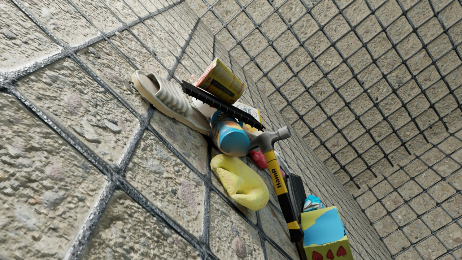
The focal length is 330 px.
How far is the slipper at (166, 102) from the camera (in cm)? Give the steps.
Opposite edges: (133, 72), (210, 130)
True size across the view ≈ 23.4 cm
Size in the image = √((210 - 133)² + (130 - 72)²) = 96 px
Depth = focal length · true size / size in the image = 330 · 23.4 / 96 = 80.4 cm
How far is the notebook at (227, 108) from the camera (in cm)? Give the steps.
Opposite edges: (180, 84), (264, 128)
True size across the view ≈ 25.5 cm
Size in the image = √((264 - 180)² + (128 - 84)²) = 95 px
Depth = focal length · true size / size in the image = 330 · 25.5 / 95 = 88.6 cm
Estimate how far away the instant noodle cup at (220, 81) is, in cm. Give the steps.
Opposite edges: (204, 71), (240, 97)
True size across the view ≈ 12.3 cm
Size in the image = √((240 - 204)² + (97 - 71)²) = 44 px
Depth = focal length · true size / size in the image = 330 · 12.3 / 44 = 92.3 cm
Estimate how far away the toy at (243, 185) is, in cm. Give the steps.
Opposite edges: (214, 156), (264, 206)
True size across the view ≈ 17.0 cm
Size in the image = √((264 - 214)² + (206 - 156)²) = 71 px
Depth = focal length · true size / size in the image = 330 · 17.0 / 71 = 79.0 cm
